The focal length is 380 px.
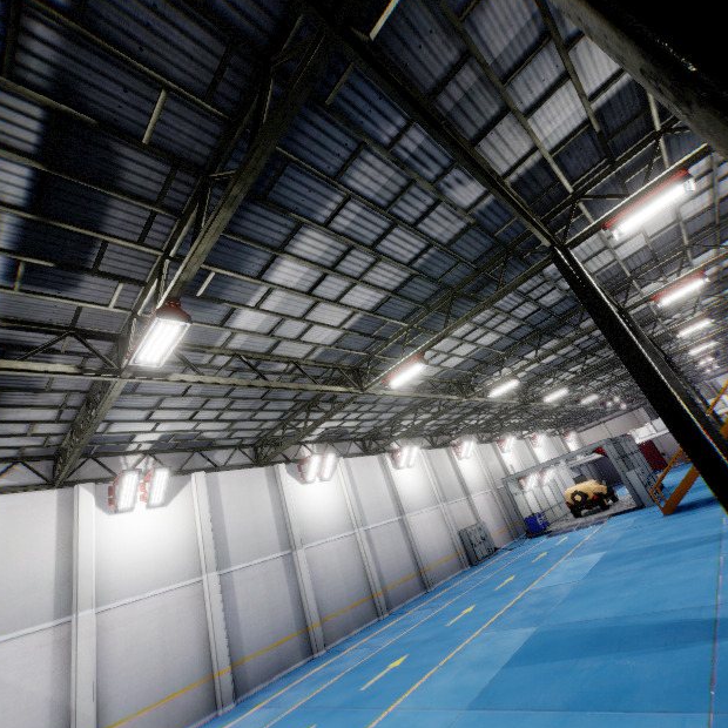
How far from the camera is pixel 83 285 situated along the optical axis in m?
7.22

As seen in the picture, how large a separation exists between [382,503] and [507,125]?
64.8ft

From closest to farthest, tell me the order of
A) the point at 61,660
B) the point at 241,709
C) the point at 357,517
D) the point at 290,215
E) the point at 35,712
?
the point at 290,215 → the point at 35,712 → the point at 61,660 → the point at 241,709 → the point at 357,517

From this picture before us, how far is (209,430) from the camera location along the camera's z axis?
49.6 feet

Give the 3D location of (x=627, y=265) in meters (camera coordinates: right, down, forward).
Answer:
(9.75, -3.63, 13.93)

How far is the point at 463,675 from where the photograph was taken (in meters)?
8.67

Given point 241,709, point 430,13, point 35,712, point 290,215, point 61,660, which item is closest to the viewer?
point 430,13

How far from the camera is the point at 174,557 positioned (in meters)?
13.7

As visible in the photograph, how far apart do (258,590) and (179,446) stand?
6664 millimetres

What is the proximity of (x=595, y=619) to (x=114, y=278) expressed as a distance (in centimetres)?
1326

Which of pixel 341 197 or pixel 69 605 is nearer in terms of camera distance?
pixel 341 197

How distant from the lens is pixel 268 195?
6.76m

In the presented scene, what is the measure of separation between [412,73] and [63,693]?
16.9 metres

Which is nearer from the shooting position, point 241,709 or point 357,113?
point 357,113

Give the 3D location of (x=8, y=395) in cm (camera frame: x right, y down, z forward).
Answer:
(-889, 78, 937)

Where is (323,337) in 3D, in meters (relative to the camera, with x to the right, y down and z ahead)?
(-1.26, -0.82, 11.65)

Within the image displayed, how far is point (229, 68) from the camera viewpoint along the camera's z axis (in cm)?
495

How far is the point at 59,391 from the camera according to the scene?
9.78m

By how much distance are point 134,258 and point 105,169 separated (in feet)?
5.96

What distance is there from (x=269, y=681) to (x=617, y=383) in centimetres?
3619

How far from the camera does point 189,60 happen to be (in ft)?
15.6

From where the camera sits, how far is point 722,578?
9.01 meters

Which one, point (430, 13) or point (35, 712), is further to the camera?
point (35, 712)
